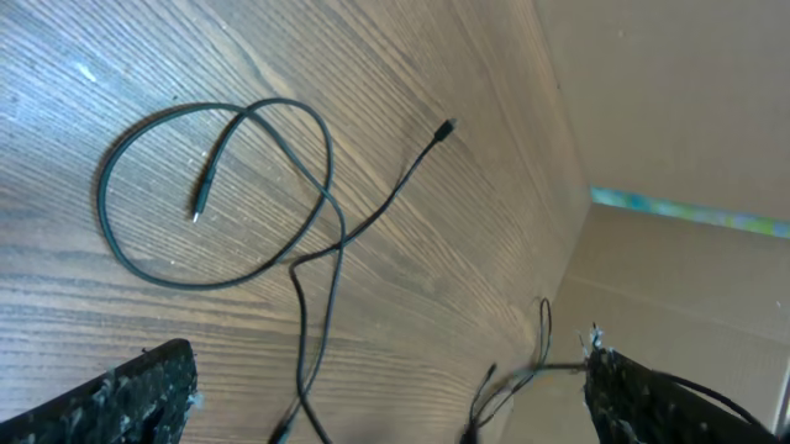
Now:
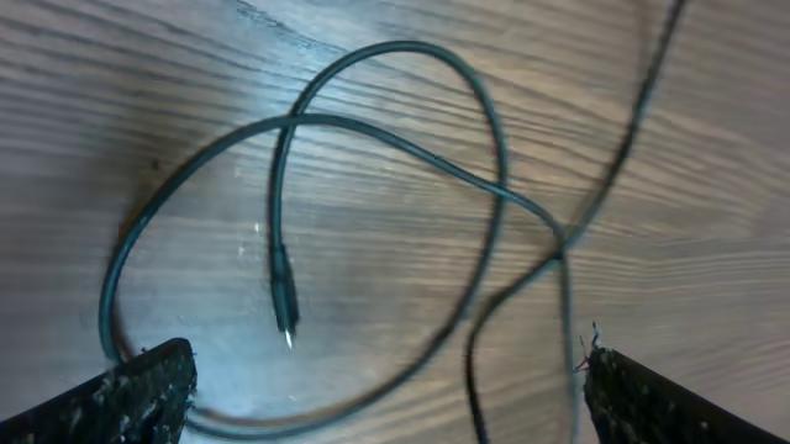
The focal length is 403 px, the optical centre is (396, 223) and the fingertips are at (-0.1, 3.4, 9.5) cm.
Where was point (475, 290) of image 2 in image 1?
[291, 247]
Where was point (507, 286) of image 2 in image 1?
[308, 254]
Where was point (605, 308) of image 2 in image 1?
[352, 296]
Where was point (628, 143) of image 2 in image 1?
[385, 206]
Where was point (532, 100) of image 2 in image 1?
[349, 161]
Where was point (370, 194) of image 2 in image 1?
[263, 167]
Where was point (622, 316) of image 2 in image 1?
[359, 306]
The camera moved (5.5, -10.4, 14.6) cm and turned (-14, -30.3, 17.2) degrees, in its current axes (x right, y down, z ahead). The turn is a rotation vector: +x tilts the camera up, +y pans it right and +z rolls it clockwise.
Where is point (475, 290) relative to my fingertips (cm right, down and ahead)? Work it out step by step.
Match in image 1: (291, 247)
Lens distortion: small
With the camera's turn undone = (291, 247) rotated by (14, 30.3, -17.2) degrees = (504, 144)
Shift in y = 144 - 290 = -146 px
Pixels from centre = 144 - 223 = -79 px
Depth = (focal length × move down - pixels from centre × move ahead) / shift = (403 × (-10.4) - (-79) × 14.6) / (-146) = (-4191.2 - (-1153.4)) / (-146) = -3037.8 / (-146) = 20.8 cm
Right of the camera = (x - centre x) × depth / focal length = (475 - 396) × 20.8 / 403 = 4.1 cm
Down from the camera = (y - centre y) × depth / focal length = (290 - 223) × 20.8 / 403 = 3.5 cm
From the fingertips = (right, down, depth) - fingertips = (4.1, 3.5, 20.8) - (-0.1, 3.4, 9.5) = (4.2, 0.1, 11.3) cm
If I closed now, would that point be between the fingertips? no
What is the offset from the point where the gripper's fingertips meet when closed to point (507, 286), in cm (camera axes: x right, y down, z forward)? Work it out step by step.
Match in image 1: (308, 254)
Lens distortion: small
With the camera's turn undone = (308, 254) rotated by (14, 30.3, -17.2) degrees = (523, 146)
Shift in y = 146 - 286 = -140 px
Pixels from centre = 146 - 223 = -77 px
Depth = (focal length × move down - pixels from centre × move ahead) / shift = (403 × (-10.4) - (-77) × 14.6) / (-140) = (-4191.2 - (-1124.2)) / (-140) = -3067 / (-140) = 21.9 cm
Right of the camera = (x - centre x) × depth / focal length = (507 - 396) × 21.9 / 403 = 6.0 cm
Down from the camera = (y - centre y) × depth / focal length = (286 - 223) × 21.9 / 403 = 3.4 cm
From the fingertips = (right, down, depth) - fingertips = (6.0, 3.4, 21.9) - (-0.1, 3.4, 9.5) = (6.1, 0.0, 12.4) cm
If I closed now, would that point be between the fingertips? no
